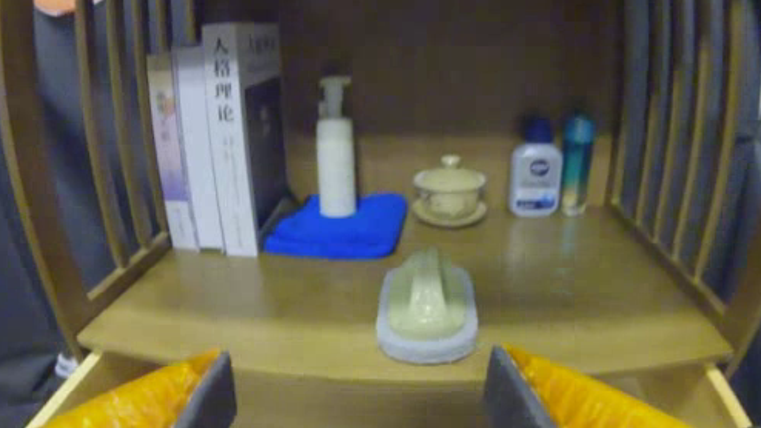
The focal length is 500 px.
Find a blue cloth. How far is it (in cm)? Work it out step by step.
Position in the image: (362, 236)
Edge pixels: (278, 226), (402, 226)
Size in pixels = 402 - 278 = 124 px
Actual size ≈ 13.8 cm
Depth = focal length * actual size / size in pixels = 500 * 13.8 / 124 = 55.6 cm
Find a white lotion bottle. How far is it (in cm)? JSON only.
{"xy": [335, 128], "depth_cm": 57.7}
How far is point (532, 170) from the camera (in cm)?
57.0
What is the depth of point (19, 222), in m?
1.004
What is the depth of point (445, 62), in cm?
58.4
